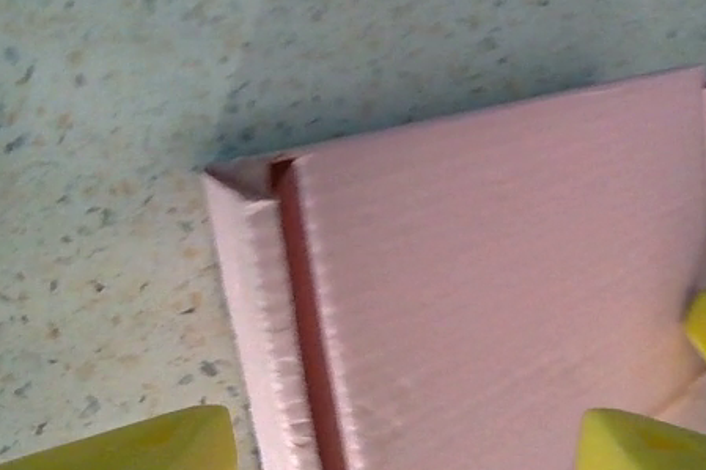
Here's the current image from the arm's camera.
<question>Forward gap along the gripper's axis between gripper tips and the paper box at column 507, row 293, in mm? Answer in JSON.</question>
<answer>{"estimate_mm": 52}</answer>
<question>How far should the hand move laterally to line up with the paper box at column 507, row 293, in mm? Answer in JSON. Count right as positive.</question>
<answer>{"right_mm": 24}</answer>
